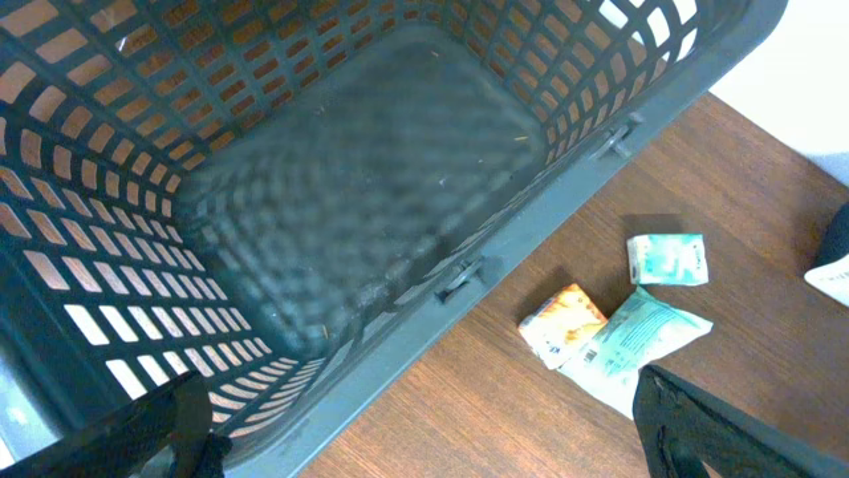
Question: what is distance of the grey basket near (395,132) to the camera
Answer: 440 millimetres

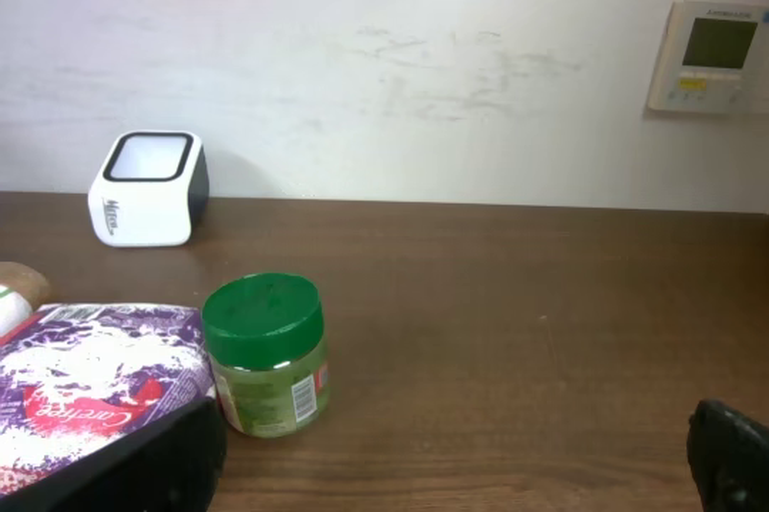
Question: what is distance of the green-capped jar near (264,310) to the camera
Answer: 265 millimetres

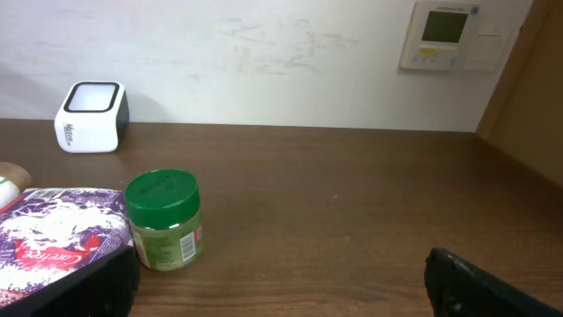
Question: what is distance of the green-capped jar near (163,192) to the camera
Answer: 265 millimetres

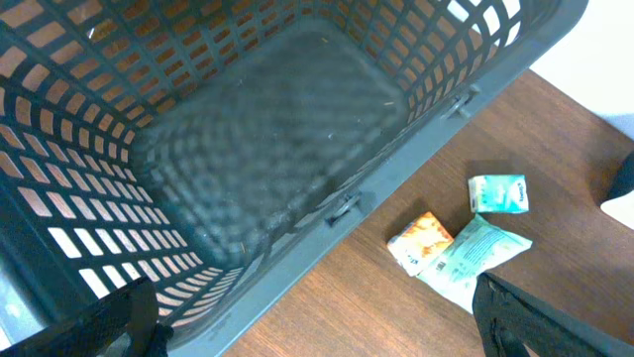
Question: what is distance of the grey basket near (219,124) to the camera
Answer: 417 millimetres

